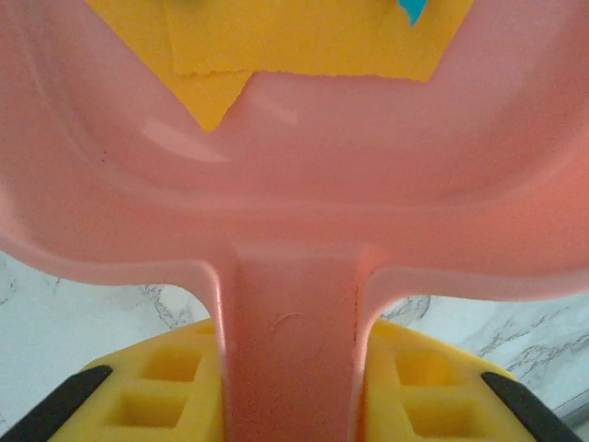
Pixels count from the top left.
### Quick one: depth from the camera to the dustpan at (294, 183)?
97 mm

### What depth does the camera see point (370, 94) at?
91 mm

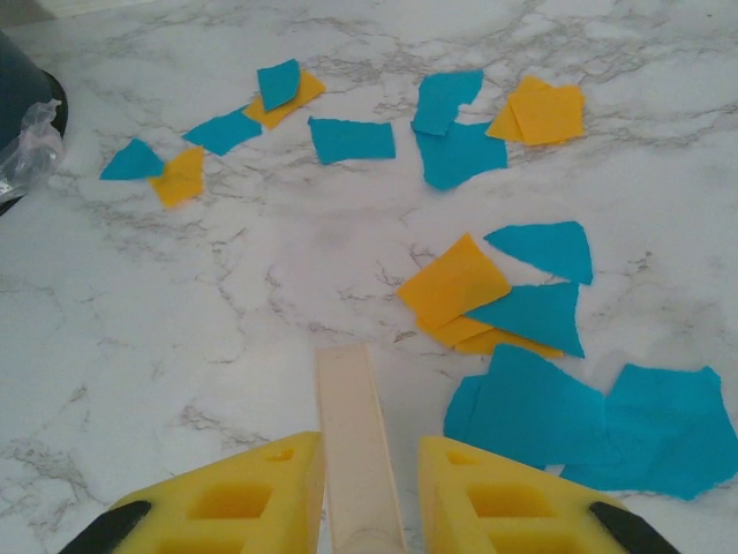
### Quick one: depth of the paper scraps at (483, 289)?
283 mm

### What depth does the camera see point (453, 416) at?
256 mm

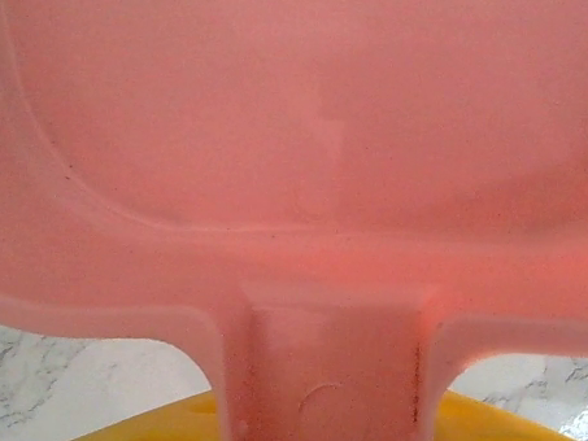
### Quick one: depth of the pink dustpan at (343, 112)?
94 mm

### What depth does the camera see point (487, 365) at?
215 mm

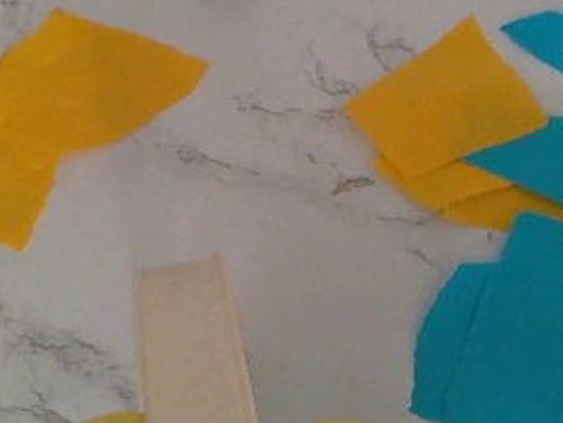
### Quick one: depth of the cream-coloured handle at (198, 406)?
149 mm

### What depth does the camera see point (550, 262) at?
260 mm

